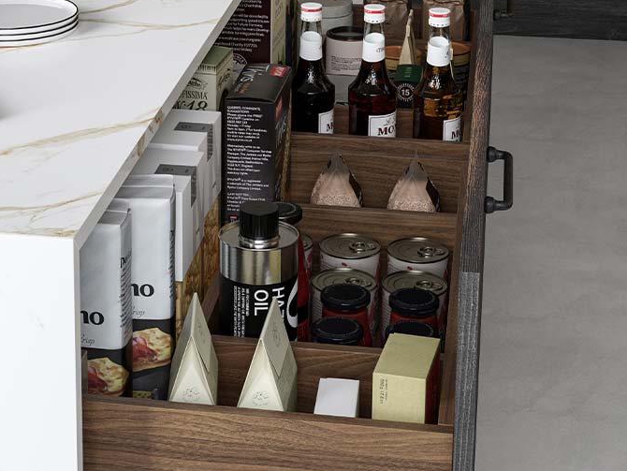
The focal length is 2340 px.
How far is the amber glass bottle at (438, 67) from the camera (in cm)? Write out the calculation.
Edge pixels: (442, 8), (437, 140)
Actual size ≈ 19.6 cm
Size in the image = √((442 − 437)² + (140 − 8)²) = 132 px
Distance from the camera = focal length × actual size / size in the image = 2340 × 19.6 / 132 = 347.5 cm
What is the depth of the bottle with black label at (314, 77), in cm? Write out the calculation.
Edge pixels: (313, 31), (313, 133)
Actual size ≈ 15.2 cm
Size in the image = 133 − 31 = 102 px
Distance from the camera = focal length × actual size / size in the image = 2340 × 15.2 / 102 = 348.7 cm
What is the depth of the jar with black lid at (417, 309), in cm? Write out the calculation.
Edge pixels: (389, 309), (440, 309)
Actual size ≈ 6.5 cm
Size in the image = 440 − 389 = 51 px
Distance from the camera = focal length × actual size / size in the image = 2340 × 6.5 / 51 = 298.2 cm
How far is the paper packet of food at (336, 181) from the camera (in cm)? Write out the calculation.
Edge pixels: (337, 154), (336, 207)
Actual size ≈ 7.4 cm
Size in the image = √((337 − 336)² + (207 − 154)²) = 53 px
Distance from the camera = focal length × actual size / size in the image = 2340 × 7.4 / 53 = 326.7 cm
